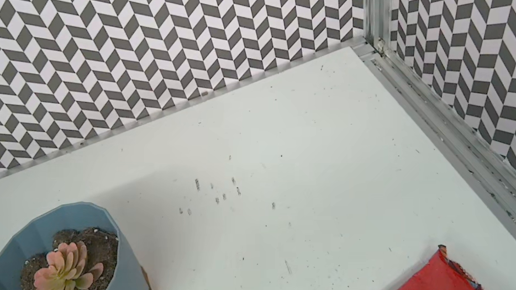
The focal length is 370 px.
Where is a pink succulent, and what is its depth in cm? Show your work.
Location: (62, 279)
Opposite edges: (44, 268), (91, 285)
Apparent size = √((91 − 44)² + (285 − 268)²) = 50 px
True size ≈ 4.5 cm
Distance = focal length × true size / apparent size = 370 × 4.5 / 50 = 33.3 cm
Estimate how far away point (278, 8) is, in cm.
62.0
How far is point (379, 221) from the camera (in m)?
0.41
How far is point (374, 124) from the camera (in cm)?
50.6
